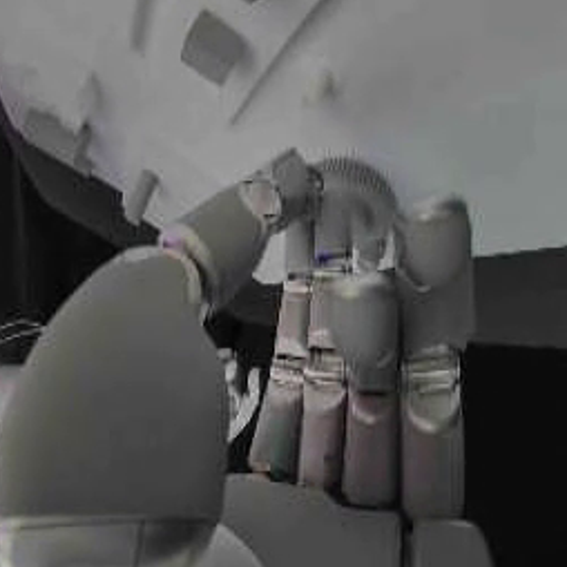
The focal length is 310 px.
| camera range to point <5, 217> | 98 cm. |
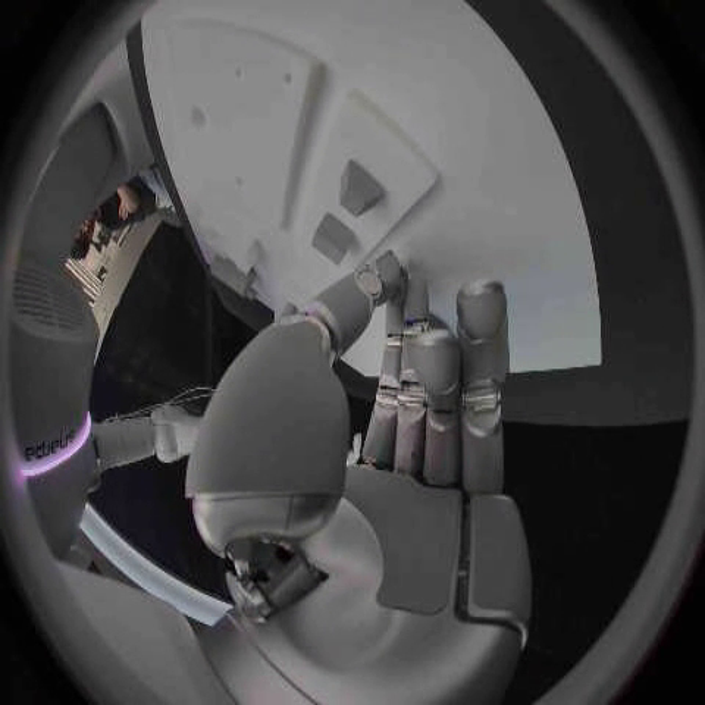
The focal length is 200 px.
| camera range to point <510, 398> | 21 cm. |
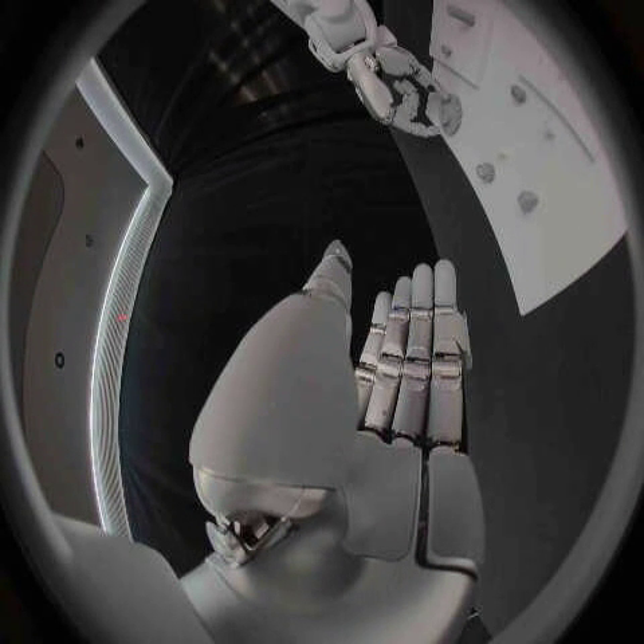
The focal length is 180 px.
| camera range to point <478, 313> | 24 cm. |
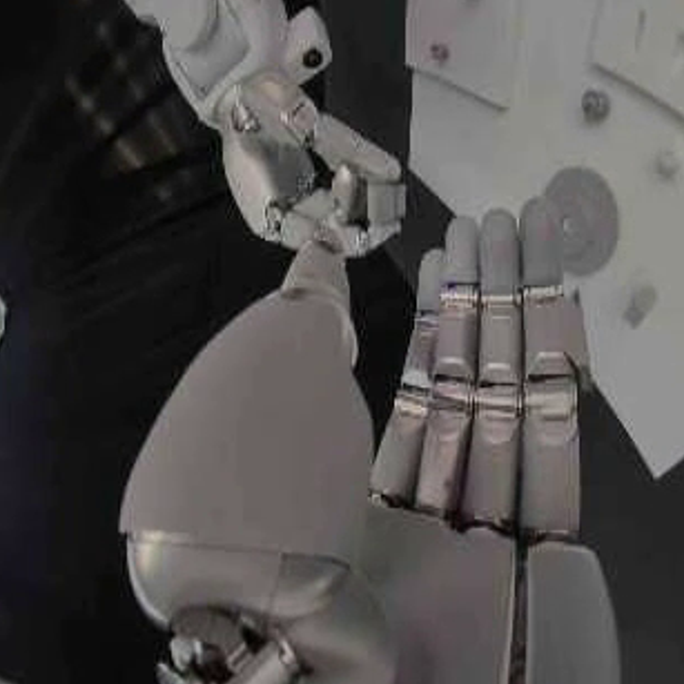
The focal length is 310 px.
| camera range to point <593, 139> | 13 cm. |
